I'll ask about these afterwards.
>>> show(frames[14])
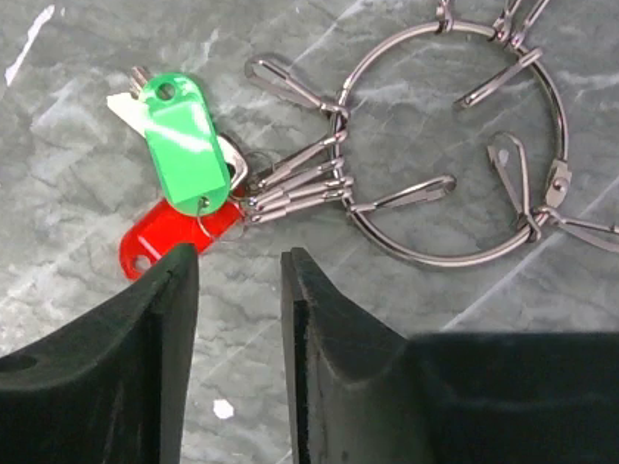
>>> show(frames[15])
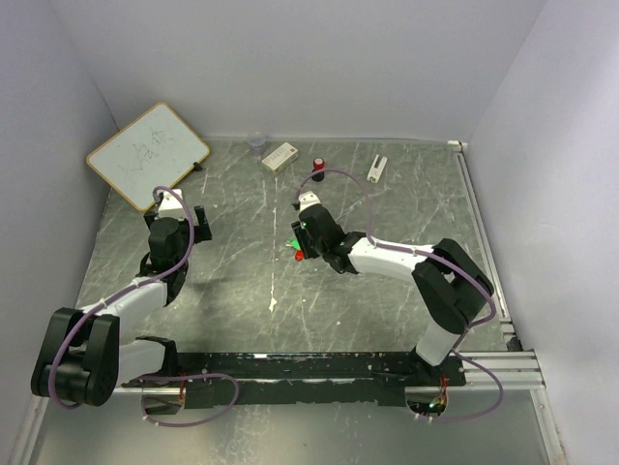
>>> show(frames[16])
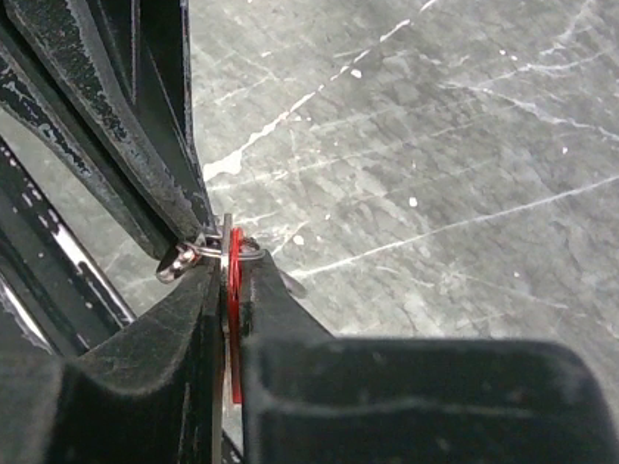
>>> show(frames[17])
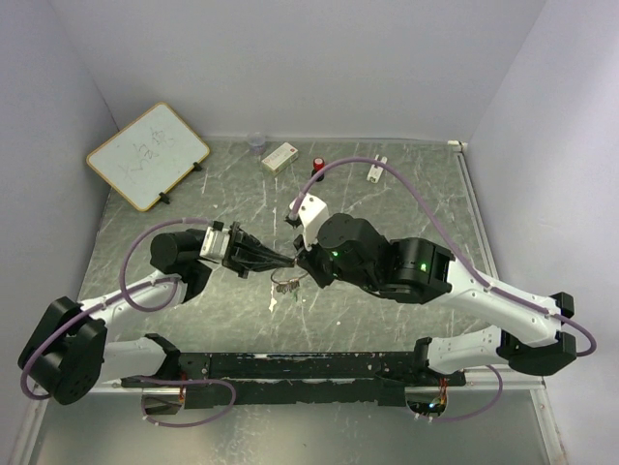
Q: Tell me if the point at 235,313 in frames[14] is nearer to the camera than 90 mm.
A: no
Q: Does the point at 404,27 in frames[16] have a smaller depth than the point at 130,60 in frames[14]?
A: no
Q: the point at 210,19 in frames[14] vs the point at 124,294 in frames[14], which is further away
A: point at 210,19 in frames[14]
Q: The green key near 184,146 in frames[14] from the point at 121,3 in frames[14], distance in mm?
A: 54
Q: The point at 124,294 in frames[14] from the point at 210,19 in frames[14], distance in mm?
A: 118
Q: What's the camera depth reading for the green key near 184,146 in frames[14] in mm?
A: 185
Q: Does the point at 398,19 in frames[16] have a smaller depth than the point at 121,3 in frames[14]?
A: no
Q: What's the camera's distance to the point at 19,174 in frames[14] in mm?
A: 186
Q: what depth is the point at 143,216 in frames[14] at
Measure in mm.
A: 193
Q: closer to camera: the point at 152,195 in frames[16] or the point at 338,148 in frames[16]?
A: point at 152,195 in frames[16]
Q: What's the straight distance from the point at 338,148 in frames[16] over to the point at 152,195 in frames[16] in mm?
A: 339
